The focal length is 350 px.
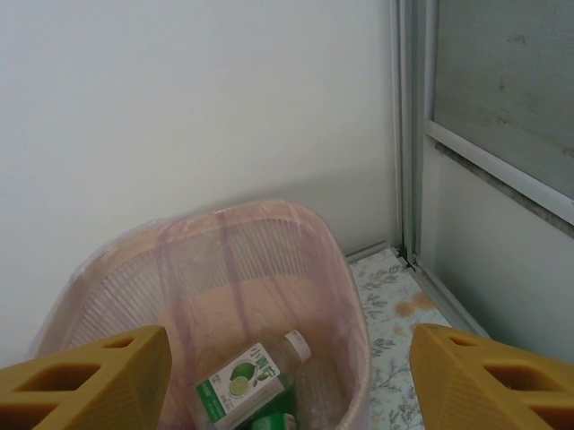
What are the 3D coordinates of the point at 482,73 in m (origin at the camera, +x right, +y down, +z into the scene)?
(0.247, -0.180, 0.445)

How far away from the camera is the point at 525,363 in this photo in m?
0.070

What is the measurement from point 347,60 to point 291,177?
7.77 inches

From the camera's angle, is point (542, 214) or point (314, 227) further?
point (542, 214)

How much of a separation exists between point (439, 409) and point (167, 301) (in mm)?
361

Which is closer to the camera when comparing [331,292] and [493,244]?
[331,292]

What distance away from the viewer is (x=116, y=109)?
45.5 cm

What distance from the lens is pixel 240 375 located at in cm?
41.9

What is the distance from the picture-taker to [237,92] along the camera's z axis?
0.487 metres

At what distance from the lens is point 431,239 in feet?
2.327

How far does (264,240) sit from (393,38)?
345 millimetres

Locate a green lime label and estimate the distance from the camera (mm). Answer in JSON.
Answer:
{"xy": [247, 381], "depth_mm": 414}

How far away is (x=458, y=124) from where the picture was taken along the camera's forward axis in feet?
1.727

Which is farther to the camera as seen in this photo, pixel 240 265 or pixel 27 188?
pixel 27 188

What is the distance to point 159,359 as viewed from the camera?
0.289 feet

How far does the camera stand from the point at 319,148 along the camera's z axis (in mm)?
572

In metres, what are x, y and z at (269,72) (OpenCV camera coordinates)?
(-0.025, -0.196, 0.484)

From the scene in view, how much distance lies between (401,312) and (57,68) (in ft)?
1.896
